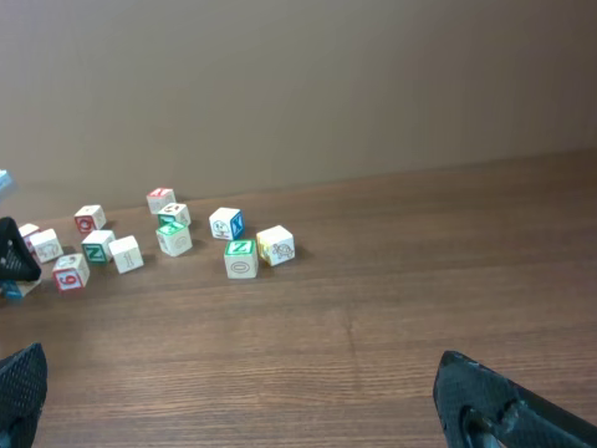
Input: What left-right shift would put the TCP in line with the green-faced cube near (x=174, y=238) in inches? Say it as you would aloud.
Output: three inches to the left
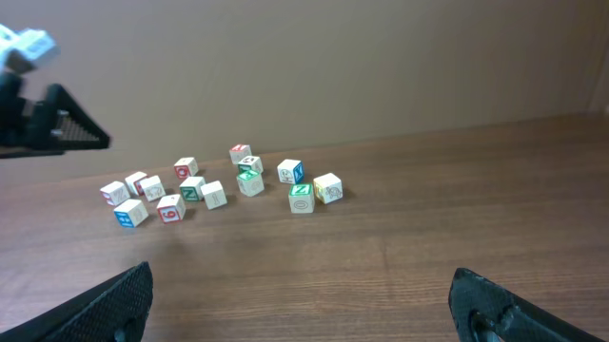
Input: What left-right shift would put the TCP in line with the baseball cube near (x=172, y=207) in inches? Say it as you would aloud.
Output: eight inches to the left
